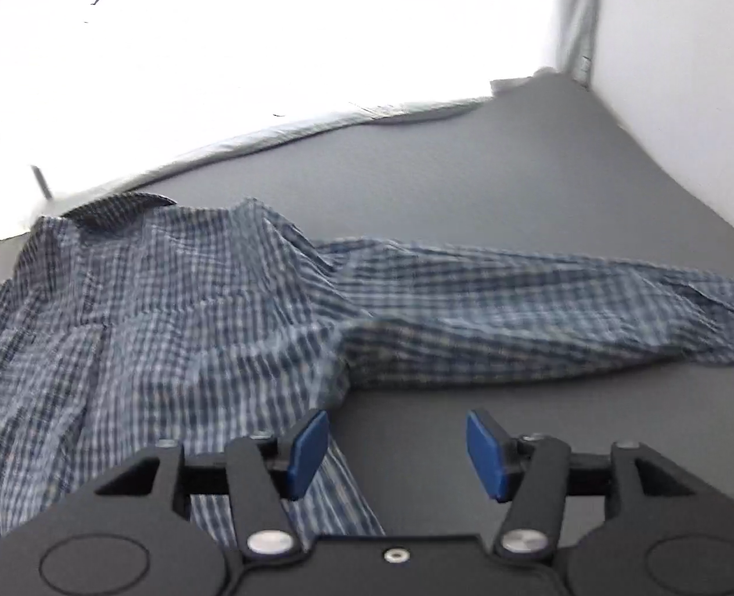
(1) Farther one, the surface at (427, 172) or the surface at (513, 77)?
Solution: surface at (513, 77)
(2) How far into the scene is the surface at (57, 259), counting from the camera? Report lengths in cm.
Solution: 40.1
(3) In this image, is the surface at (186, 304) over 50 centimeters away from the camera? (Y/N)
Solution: N
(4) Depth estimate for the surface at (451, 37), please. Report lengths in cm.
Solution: 57.5
